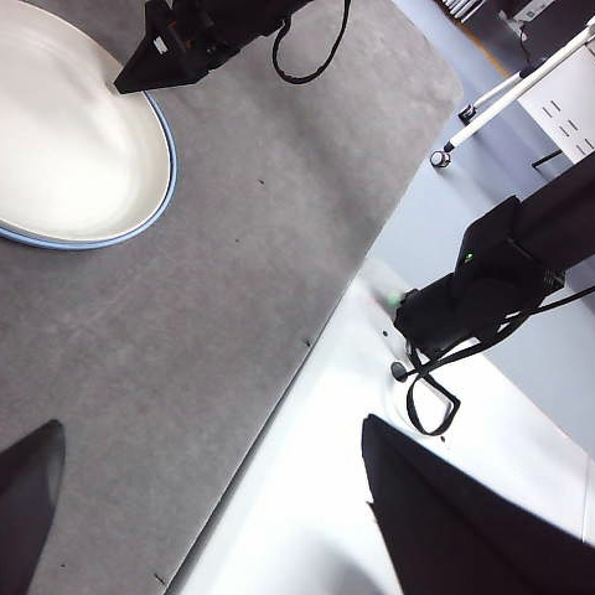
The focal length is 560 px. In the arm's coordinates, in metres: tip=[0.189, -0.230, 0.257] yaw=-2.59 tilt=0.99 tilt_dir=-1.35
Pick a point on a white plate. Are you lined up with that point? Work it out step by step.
White plate: pixel (11, 118)
Where the gripper would land if it went straight down: (22, 563)
Offset right in the image ≈ -0.061 m
Offset up in the image ≈ 0.291 m
Image right, in the arm's axes = (cos(yaw), sin(yaw)) = (cos(-2.59), sin(-2.59)) = (-0.852, -0.524)
Image up, in the arm's axes = (-sin(yaw), cos(yaw)) = (0.524, -0.852)
Move = offset right × image right + offset up × image up = -0.061 × (-0.852, -0.524) + 0.291 × (0.524, -0.852) = (0.204, -0.216) m
Target = tip + move = (0.189, -0.230) + (0.204, -0.216) = (0.393, -0.446) m
Length of the move = √(0.204² + (-0.216)²) = 0.297 m
Lined up (within 0.02 m)? 0.297 ≥ 0.02, so no
